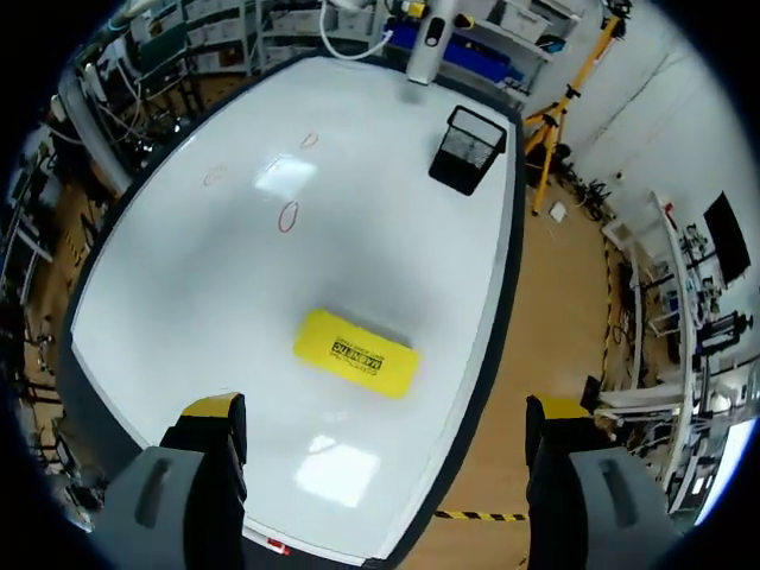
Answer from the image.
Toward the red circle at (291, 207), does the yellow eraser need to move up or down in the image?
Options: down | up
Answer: up
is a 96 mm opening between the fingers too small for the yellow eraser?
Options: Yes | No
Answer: No
